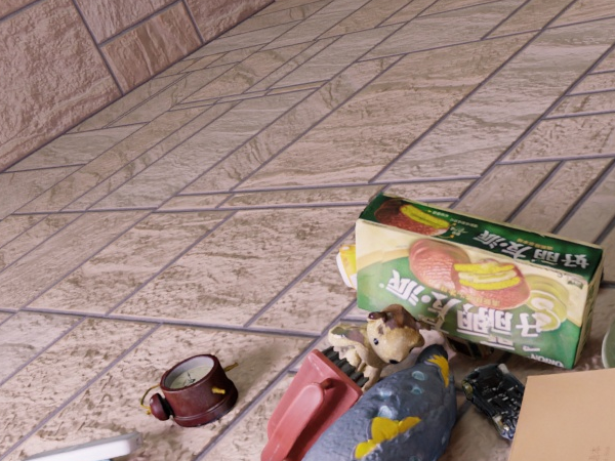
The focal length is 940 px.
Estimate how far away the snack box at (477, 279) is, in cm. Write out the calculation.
Edge pixels: (354, 251), (591, 309)
Actual size: about 24.3 cm
Size in pixels = sqrt((591 - 354)^2 + (309 - 251)^2) = 244 px
Depth = focal length * actual size / size in pixels = 940 * 24.3 / 244 = 93.6 cm
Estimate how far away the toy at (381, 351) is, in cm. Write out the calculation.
Edge pixels: (345, 361), (409, 312)
Actual size: about 8.2 cm
Size in pixels = sqrt((409 - 345)^2 + (361 - 312)^2) = 81 px
Depth = focal length * actual size / size in pixels = 940 * 8.2 / 81 = 95.2 cm
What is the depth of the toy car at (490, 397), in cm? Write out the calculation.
Edge pixels: (465, 378), (515, 432)
Actual size: about 7.0 cm
Size in pixels = sqrt((515 - 465)^2 + (432 - 378)^2) = 74 px
Depth = focal length * actual size / size in pixels = 940 * 7.0 / 74 = 88.9 cm
